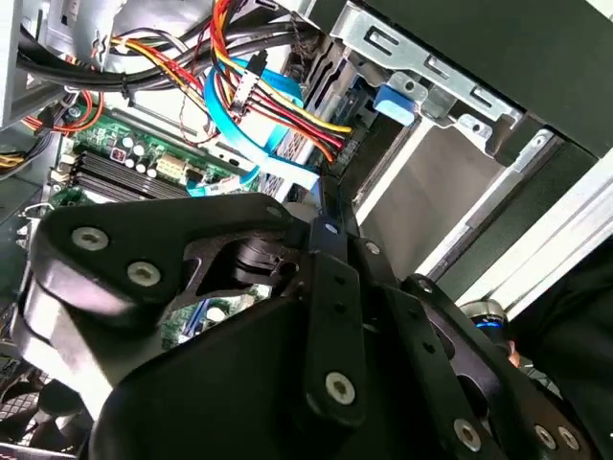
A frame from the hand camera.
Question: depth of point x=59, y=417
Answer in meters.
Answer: About 0.321 m.

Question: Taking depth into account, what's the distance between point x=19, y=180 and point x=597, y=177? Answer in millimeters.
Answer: Close to 539 mm.

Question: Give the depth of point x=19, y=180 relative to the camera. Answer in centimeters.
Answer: Its depth is about 33.0 cm.

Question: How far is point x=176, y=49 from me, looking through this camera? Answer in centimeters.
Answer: Close to 25.9 cm.

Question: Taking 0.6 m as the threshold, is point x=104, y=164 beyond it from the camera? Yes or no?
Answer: No

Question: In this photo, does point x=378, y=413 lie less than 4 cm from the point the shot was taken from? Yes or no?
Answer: No

